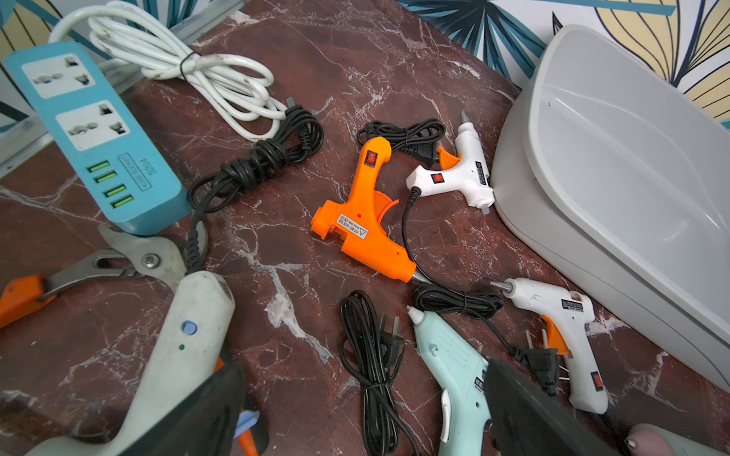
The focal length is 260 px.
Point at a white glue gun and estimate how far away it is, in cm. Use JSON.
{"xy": [462, 174], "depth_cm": 28.6}
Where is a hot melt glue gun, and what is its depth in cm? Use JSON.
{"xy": [457, 364], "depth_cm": 21.1}
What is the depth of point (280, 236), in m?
0.231
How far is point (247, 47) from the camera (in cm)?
29.3
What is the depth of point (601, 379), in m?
0.254
